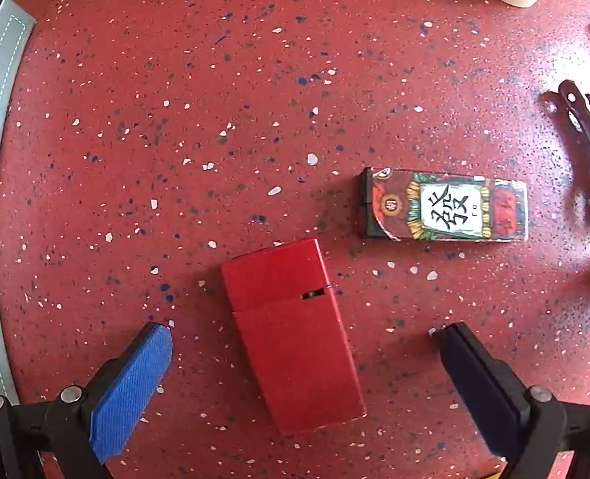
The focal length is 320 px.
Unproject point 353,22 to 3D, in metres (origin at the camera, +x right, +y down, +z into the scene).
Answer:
(0.024, -0.091, 0.110)

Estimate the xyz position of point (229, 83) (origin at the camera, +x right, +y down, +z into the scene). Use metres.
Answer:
(-0.026, -0.060, 0.112)

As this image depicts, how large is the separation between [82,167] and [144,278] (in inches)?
2.28

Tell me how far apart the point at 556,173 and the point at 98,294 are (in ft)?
0.68

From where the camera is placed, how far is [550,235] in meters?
0.11

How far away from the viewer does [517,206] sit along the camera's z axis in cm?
9.9

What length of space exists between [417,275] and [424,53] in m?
0.09

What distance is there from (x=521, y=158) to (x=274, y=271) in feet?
0.37

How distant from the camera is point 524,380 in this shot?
0.11 metres

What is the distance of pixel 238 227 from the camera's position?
0.11 meters

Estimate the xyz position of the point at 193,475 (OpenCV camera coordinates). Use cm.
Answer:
(-4.8, 11.0, 11.3)

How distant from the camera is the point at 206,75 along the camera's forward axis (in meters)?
0.11

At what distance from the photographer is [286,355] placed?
0.10 m

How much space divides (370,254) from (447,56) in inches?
3.63

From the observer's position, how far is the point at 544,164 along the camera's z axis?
108mm

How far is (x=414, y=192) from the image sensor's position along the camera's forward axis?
100 millimetres

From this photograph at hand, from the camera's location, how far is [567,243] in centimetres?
10.7

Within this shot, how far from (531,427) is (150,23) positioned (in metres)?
0.20
